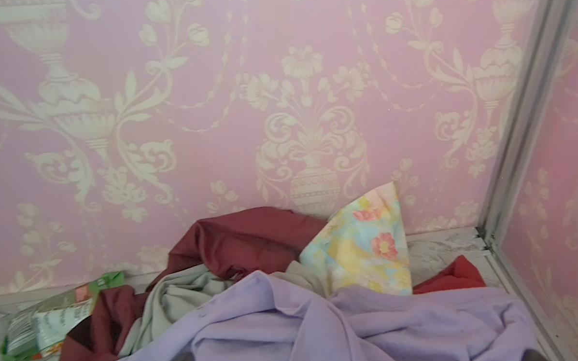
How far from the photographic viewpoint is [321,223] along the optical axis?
512 mm

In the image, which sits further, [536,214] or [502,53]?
[536,214]

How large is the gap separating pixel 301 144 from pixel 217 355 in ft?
0.90

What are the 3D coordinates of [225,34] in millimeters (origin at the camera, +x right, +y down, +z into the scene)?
(-69, -160, 406)

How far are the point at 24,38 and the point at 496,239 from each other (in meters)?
0.73

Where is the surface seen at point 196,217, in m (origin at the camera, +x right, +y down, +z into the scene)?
(-0.140, 0.056, 0.557)

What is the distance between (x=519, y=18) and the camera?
1.243 feet

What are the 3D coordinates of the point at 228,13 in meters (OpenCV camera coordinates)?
(-0.064, -0.178, 0.393)

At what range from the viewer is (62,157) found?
1.642ft

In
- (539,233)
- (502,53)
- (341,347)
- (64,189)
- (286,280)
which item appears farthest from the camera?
(64,189)

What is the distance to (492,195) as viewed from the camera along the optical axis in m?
0.52

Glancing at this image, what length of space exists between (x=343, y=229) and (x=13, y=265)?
0.52 m

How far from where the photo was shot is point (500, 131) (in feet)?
1.54

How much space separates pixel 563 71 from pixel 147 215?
631 mm

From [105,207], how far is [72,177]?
0.06 metres

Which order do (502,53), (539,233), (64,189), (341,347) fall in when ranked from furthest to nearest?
(64,189), (539,233), (502,53), (341,347)

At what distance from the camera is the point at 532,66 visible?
395 mm

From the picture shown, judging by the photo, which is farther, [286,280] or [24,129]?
[24,129]

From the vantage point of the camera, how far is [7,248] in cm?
58.8

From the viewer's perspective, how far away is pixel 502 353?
28.9 cm

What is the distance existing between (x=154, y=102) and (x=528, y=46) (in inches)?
19.75

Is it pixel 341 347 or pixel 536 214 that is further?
pixel 536 214

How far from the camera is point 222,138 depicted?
48.1 centimetres
